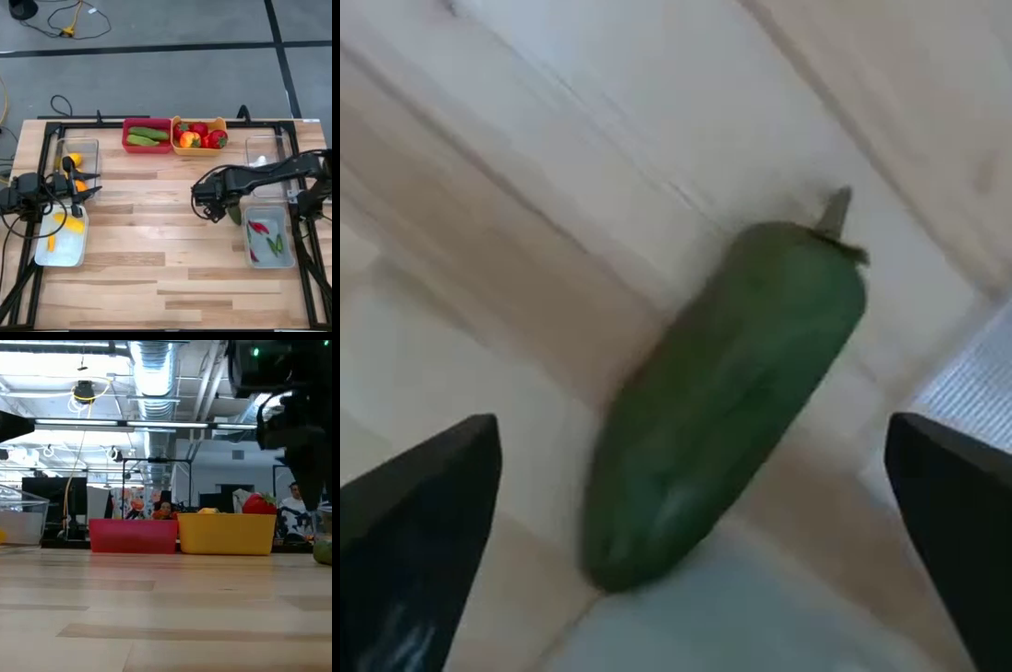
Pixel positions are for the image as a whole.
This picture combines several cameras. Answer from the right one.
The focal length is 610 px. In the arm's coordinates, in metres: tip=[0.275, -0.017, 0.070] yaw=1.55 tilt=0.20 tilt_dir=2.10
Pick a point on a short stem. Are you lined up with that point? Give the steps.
Short stem: pixel (835, 213)
Spot straight below the gripper: (630, 340)
Gap right in the picture ~ 0.061 m
Gap up in the picture ~ 0.037 m
Picture right, in the arm's axes = (cos(yaw), sin(yaw)) = (cos(1.55), sin(1.55)) = (0.021, 1.000)
Picture up, in the arm's axes = (-sin(yaw), cos(yaw)) = (-1.000, 0.021)
Move = gap right * picture right + gap up * picture up = 0.061 * (0.021, 1.000) + 0.037 * (-1.000, 0.021) = (-0.036, 0.062) m
Target = tip + move = (0.275, -0.017) + (-0.036, 0.062) = (0.239, 0.045) m
Length of the move = sqrt((-0.036)**2 + 0.062**2) = 0.072 m
Lined up (within 0.02 m)? 0.072 >= 0.02, so no
